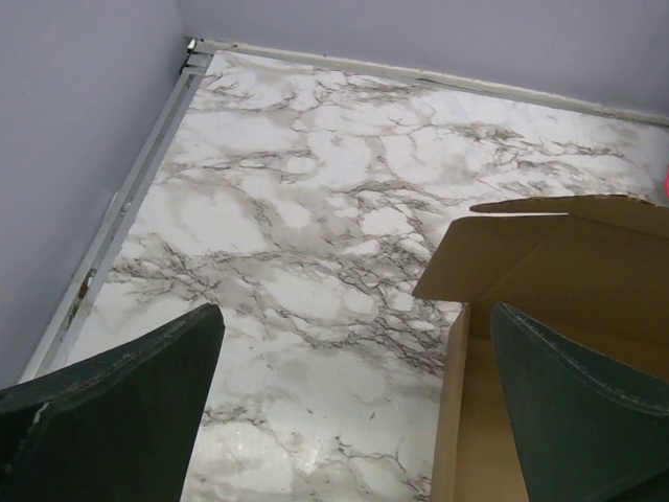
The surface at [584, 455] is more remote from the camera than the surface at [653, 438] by 2.0 centimeters.
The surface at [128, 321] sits 43.7 centimeters from the camera.
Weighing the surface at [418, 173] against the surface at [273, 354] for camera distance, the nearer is the surface at [273, 354].
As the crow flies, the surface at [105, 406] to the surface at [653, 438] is 9.2 centimeters.
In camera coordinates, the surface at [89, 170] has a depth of 50.5 centimeters.
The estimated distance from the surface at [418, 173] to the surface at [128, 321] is 35.3 centimeters.
